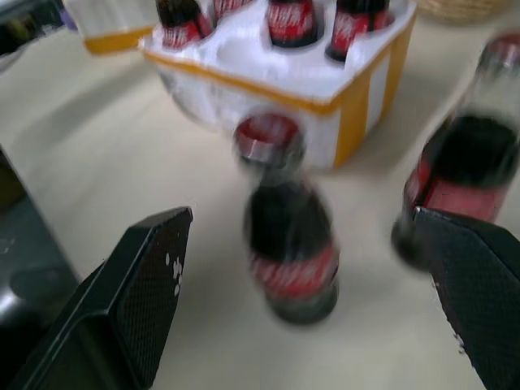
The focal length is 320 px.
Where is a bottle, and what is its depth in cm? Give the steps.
Position in the image: (288, 229)
Endpoints: (245, 225), (325, 211)
Apparent size = sqrt((325 - 245)**2 + (225 - 211)**2) = 81 px
Real size ~ 4.4 cm
Distance = focal length * real size / apparent size = 320 * 4.4 / 81 = 17.4 cm
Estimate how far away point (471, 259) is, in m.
0.073
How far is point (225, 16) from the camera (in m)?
0.380
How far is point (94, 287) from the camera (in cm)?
6.0
